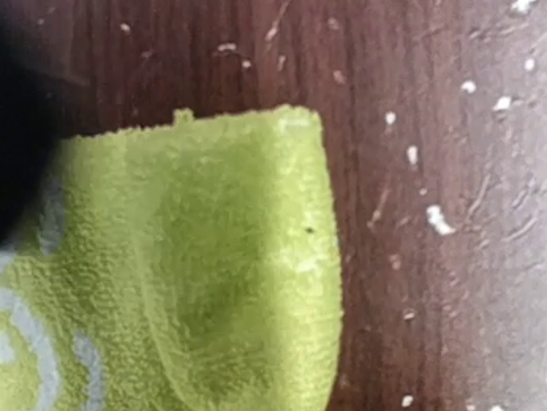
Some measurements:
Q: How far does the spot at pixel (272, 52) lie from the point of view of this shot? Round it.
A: 4 inches.
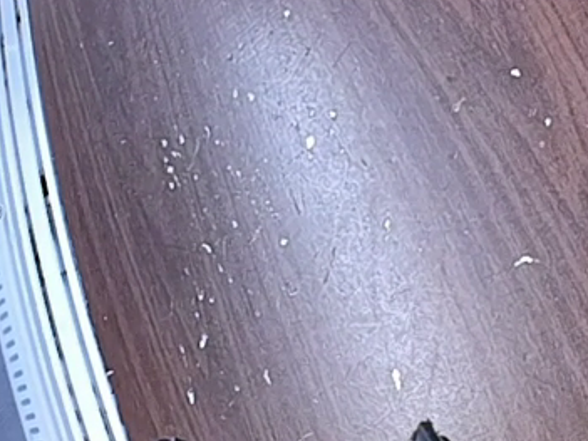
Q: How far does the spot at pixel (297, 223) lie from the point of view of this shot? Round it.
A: 10 inches.
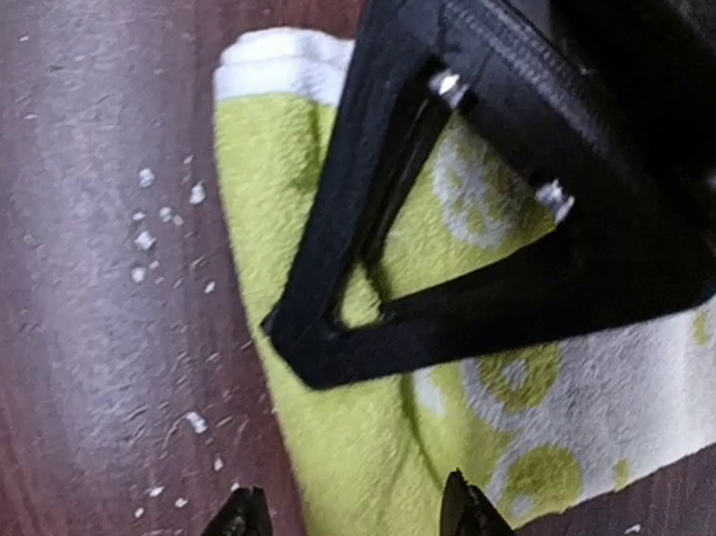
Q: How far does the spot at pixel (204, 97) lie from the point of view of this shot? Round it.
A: 5 inches.
